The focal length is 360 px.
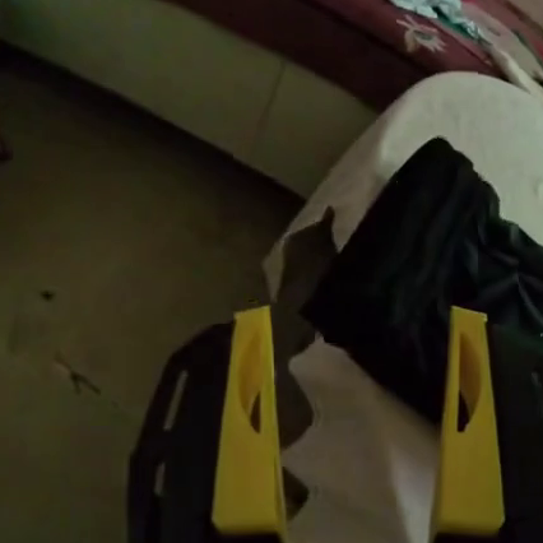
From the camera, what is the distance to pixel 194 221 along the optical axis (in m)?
1.21

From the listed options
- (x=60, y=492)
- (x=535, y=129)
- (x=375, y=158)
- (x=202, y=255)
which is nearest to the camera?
(x=375, y=158)

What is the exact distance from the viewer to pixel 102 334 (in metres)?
0.99

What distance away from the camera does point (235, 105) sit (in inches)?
37.11

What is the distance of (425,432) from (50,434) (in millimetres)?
1000

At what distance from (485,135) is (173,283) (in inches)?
36.57

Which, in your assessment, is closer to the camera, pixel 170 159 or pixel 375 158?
pixel 375 158

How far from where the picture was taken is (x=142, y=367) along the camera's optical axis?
98.2 centimetres

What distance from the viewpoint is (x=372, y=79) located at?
0.70 metres

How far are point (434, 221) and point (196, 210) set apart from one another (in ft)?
3.45

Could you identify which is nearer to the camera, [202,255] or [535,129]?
[535,129]

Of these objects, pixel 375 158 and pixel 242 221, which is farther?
pixel 242 221

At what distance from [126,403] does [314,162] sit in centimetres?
83.6

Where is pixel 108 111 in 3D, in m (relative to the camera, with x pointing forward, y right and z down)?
(1.298, -0.654, -0.619)

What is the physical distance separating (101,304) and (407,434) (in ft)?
3.32

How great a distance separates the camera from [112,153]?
4.058ft

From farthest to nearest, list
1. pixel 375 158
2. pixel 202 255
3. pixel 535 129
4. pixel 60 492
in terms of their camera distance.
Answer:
pixel 202 255 → pixel 60 492 → pixel 535 129 → pixel 375 158

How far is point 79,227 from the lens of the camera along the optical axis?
110.8 cm

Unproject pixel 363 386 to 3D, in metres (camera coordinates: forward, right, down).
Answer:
(0.230, 0.061, 0.078)

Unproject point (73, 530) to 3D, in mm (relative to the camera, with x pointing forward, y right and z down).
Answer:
(731, -568, 638)

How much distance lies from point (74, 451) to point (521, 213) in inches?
43.81

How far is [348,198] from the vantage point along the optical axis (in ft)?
1.04

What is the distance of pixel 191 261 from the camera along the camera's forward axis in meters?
1.15
